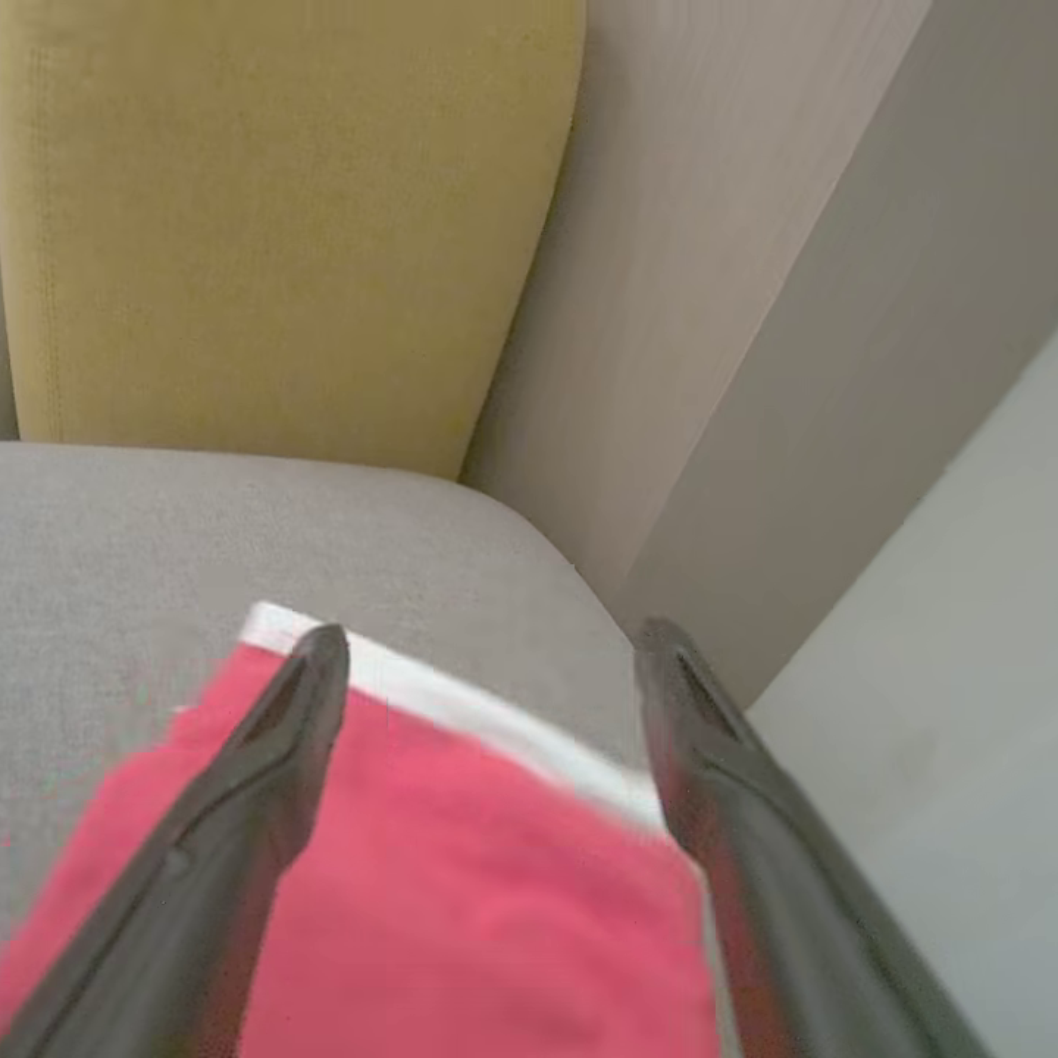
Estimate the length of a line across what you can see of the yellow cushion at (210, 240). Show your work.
True span: about 30.4 cm
Endpoints: (0, 240), (538, 240)
Span in pixels = 538 - 0 = 538 px
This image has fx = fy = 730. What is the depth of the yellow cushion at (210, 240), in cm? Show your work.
Distance = focal length * true span / span in pixels = 730 * 30.4 / 538 = 41.2 cm
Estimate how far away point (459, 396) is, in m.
0.504
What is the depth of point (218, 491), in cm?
34.9
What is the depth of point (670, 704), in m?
0.089
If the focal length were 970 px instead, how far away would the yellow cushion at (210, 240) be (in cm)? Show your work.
Distance = focal length * true span / span in pixels = 970 * 30.4 / 538 = 54.8 cm
